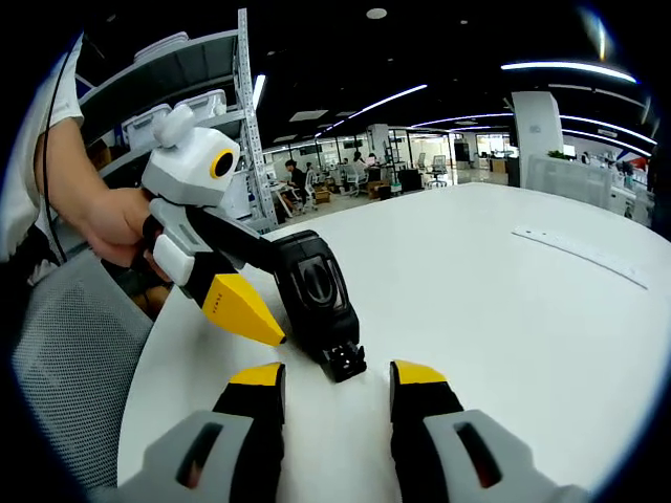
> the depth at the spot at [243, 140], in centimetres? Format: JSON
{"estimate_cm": 126.3}
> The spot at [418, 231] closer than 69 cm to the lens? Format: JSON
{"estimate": true}
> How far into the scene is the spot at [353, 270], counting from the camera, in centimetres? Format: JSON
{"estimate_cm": 28.2}
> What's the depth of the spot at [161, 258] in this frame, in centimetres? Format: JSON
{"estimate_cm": 10.3}
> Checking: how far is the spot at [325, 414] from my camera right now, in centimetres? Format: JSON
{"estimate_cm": 11.2}
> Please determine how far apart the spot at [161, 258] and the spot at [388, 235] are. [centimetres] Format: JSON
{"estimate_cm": 33.9}
